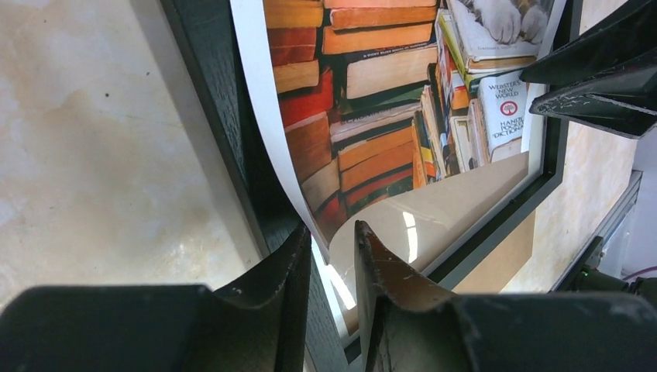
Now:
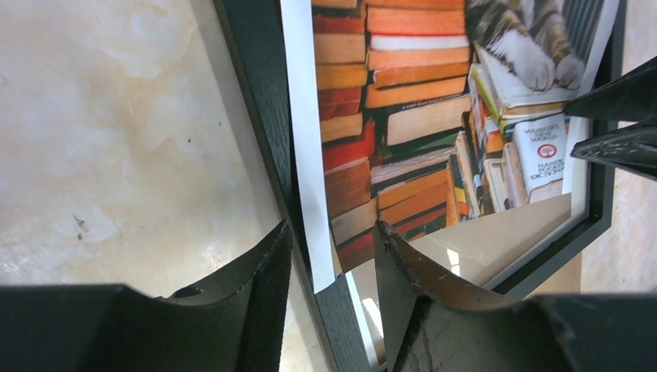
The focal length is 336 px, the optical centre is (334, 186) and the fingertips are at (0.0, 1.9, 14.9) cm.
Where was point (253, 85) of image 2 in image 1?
[186, 19]
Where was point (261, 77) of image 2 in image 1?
[195, 8]
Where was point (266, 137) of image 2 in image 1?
[208, 89]
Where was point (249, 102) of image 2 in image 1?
[183, 44]
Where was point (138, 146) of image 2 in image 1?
[33, 102]
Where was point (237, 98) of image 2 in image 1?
[167, 41]
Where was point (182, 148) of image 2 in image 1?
[98, 105]
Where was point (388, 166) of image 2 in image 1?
[348, 122]
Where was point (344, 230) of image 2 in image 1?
[314, 196]
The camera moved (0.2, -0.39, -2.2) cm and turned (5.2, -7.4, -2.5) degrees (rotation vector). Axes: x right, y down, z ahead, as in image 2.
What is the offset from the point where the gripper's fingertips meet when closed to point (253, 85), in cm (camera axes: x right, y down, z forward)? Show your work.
Match in image 1: (186, 19)
Lens distortion: small
Without the rotation = (186, 19) rotated by (-5.2, 7.4, 2.5) degrees = (246, 57)
Parallax in y = 57 − 85 = -28 px
Pixels from centre = 57 − 186 = -129 px
Depth = (focal length × move down − pixels from centre × move ahead) / parallax = (336 × (-0.39) − (-129) × (-2.2)) / (-28) = (-131.04 − 283.8) / (-28) = -414.84 / (-28) = 14.8 cm
Right of the camera = (x − centre x) × depth / focal length = (253 − 334) × 14.8 / 336 = -3.6 cm
Down from the camera = (y − centre y) × depth / focal length = (85 − 186) × 14.8 / 336 = -4.4 cm
From the fingertips = (right, down, depth) − fingertips = (-3.6, -4.4, 14.8) − (0.0, 1.9, 14.9) = (-3.6, -6.3, -0.1) cm
Between the fingers? no
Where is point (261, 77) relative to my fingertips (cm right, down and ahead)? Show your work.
Match in image 1: (195, 8)
Lens distortion: small
Without the rotation = (195, 8) rotated by (-5.2, 7.4, 2.5) degrees = (255, 47)
Parallax in y = 47 − 77 = -30 px
Pixels from centre = 47 − 186 = -139 px
Depth = (focal length × move down − pixels from centre × move ahead) / parallax = (336 × (-0.39) − (-139) × (-2.2)) / (-30) = (-131.04 − 305.8) / (-30) = -436.84 / (-30) = 14.6 cm
Right of the camera = (x − centre x) × depth / focal length = (261 − 334) × 14.6 / 336 = -3.2 cm
Down from the camera = (y − centre y) × depth / focal length = (77 − 186) × 14.6 / 336 = -4.7 cm
From the fingertips = (right, down, depth) − fingertips = (-3.2, -4.7, 14.6) − (0.0, 1.9, 14.9) = (-3.2, -6.6, -0.3) cm
Between the fingers? no
